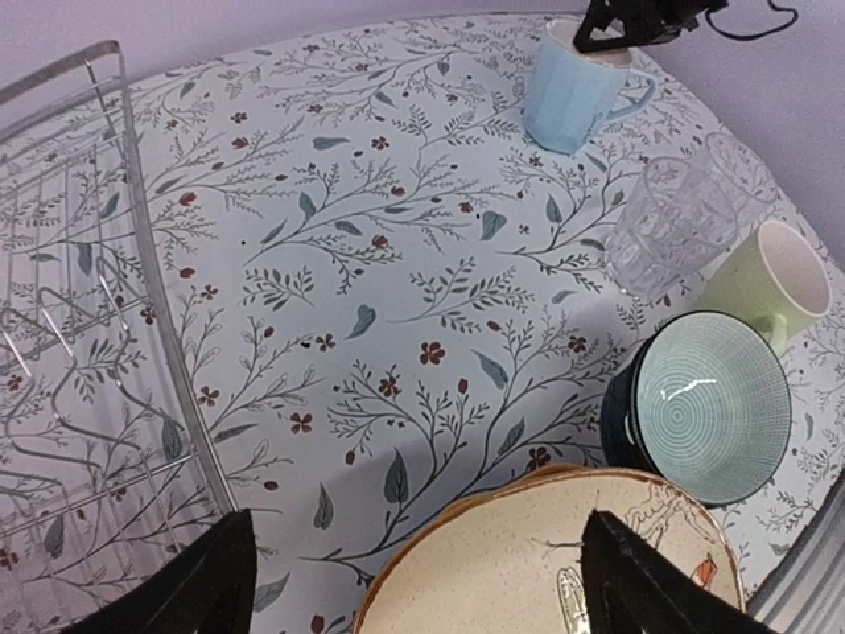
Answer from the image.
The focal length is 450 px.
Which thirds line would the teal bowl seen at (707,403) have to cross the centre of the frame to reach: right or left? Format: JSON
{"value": "left"}
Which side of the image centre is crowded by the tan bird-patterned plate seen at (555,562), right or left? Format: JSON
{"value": "right"}
